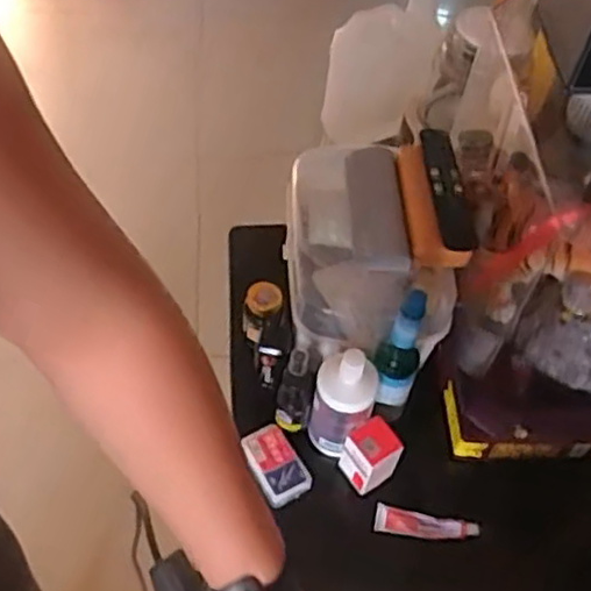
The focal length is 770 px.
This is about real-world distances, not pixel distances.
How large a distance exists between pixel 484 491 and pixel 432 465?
0.253 feet

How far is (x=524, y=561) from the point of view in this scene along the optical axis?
3.371 feet

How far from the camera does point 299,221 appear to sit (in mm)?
901

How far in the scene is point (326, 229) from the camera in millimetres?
940

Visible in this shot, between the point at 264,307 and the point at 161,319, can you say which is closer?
the point at 161,319

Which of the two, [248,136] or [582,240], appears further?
[248,136]

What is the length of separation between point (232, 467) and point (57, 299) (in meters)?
0.14

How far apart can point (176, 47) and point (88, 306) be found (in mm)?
1890

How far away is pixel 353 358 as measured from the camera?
2.451 feet

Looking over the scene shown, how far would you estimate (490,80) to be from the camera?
0.99 metres

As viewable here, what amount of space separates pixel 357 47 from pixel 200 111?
0.95 m

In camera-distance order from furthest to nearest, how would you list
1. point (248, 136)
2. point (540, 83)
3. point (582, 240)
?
point (248, 136)
point (540, 83)
point (582, 240)

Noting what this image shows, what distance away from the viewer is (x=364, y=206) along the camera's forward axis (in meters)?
0.84

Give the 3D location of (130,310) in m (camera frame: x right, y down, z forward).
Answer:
(-0.077, 0.007, 0.360)

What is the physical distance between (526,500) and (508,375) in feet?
0.69

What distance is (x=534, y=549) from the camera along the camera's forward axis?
102.5 centimetres

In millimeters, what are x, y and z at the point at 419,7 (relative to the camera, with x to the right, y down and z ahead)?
(167, -389, 1033)

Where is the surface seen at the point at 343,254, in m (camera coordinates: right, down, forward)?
(0.056, -0.049, 0.897)

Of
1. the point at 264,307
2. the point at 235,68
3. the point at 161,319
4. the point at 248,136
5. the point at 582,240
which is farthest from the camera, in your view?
the point at 235,68

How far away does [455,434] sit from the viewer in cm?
84.8

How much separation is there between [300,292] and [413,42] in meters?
0.43

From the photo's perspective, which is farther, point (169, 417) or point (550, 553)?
point (550, 553)

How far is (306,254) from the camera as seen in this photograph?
35.13 inches
